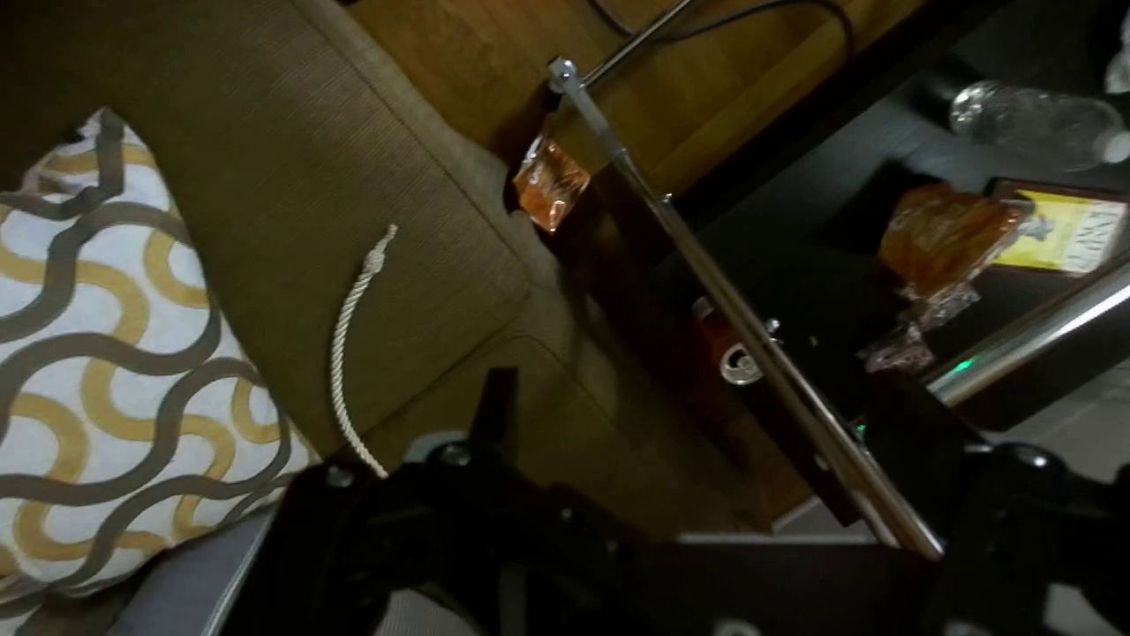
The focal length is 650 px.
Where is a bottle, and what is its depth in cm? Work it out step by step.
Pixel: (1065, 129)
Edge pixels: (1035, 158), (1047, 91)
Apparent size = sqrt((1047 - 1035)^2 + (158 - 91)^2) = 68 px
Actual size: about 6.4 cm
Depth = focal length * actual size / apparent size = 650 * 6.4 / 68 = 61.2 cm
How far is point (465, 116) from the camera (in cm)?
109.7
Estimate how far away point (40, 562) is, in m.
0.58
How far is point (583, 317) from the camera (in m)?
0.96
